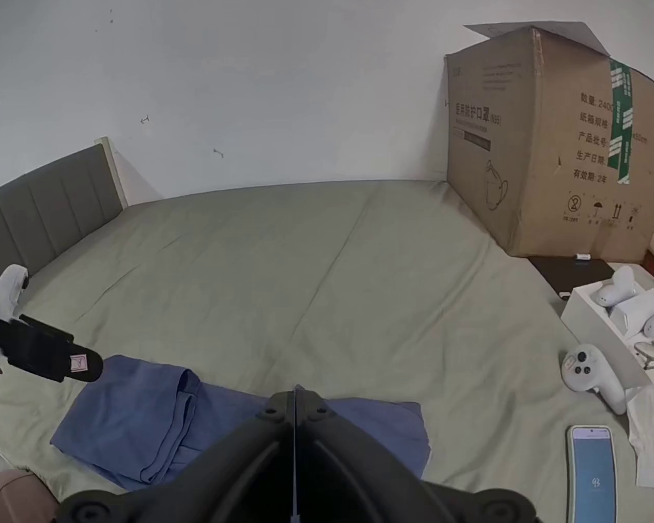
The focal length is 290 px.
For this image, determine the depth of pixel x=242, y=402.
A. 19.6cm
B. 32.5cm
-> B.
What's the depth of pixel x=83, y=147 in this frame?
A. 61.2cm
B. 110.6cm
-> B.
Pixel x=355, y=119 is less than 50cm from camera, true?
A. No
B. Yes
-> A.
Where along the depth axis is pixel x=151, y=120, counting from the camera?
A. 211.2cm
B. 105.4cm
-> B.
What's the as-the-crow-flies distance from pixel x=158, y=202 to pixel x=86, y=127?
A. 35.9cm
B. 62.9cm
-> B.
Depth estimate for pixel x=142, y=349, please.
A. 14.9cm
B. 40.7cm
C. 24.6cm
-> B.
